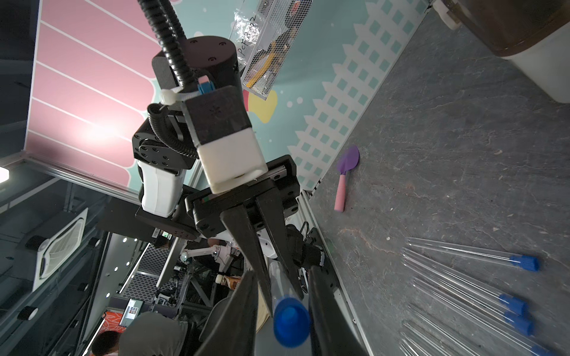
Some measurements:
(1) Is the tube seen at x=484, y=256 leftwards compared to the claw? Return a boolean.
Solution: False
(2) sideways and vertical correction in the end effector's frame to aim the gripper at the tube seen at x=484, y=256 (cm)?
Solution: Right: 28.0 centimetres, down: 13.2 centimetres.
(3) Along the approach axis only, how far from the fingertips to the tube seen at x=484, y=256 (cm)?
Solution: 13.8 centimetres.
